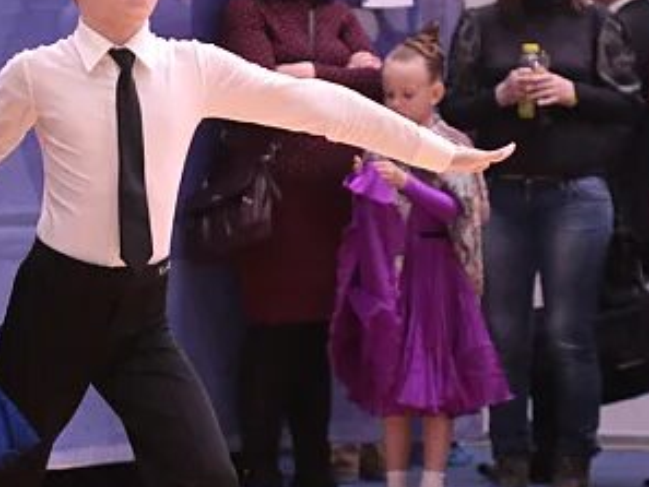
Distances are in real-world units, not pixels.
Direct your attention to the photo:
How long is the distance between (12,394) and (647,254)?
10033mm

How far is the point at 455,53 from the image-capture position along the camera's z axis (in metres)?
18.9

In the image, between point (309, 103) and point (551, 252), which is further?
point (551, 252)

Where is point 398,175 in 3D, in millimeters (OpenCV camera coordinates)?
(217, -198, 17877)

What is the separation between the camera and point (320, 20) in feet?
62.9

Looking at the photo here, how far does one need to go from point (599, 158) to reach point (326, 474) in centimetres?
144

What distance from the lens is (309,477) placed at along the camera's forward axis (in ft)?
63.2

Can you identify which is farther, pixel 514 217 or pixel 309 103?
pixel 514 217

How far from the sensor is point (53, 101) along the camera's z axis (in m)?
10.5

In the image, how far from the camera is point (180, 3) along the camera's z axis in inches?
754

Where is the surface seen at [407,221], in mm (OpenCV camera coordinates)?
(255, -67, 18849)

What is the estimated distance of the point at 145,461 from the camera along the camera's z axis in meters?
10.5

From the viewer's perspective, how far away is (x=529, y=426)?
2054cm

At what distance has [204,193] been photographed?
756 inches

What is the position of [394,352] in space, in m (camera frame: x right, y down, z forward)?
(0.21, 0.33, 18.77)

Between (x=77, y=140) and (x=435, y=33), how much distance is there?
8.54 meters

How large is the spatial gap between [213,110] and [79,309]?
21.5 inches

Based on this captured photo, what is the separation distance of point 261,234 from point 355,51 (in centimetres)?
72

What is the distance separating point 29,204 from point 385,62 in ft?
3.86

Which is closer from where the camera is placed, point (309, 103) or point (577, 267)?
point (309, 103)

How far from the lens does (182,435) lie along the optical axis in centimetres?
1038
